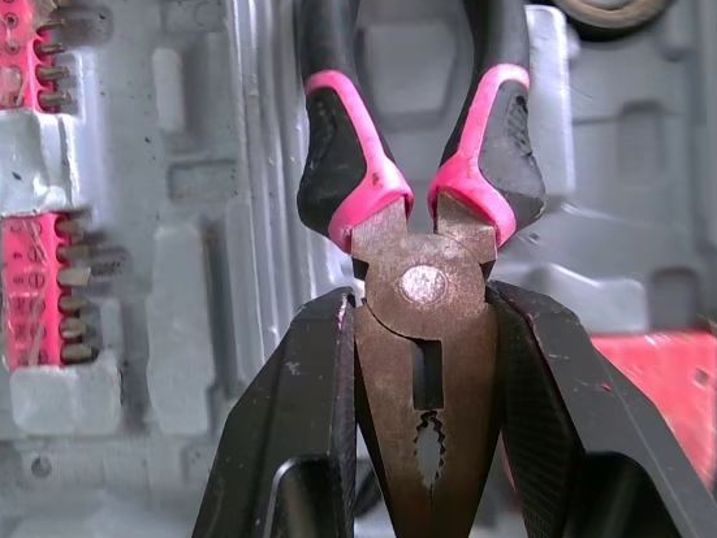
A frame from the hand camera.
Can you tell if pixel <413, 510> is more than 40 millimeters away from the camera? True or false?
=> true
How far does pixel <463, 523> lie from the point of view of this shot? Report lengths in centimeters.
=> approximately 8 centimeters
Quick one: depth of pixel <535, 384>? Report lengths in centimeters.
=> approximately 7 centimeters
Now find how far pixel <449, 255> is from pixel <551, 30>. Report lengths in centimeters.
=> approximately 8 centimeters
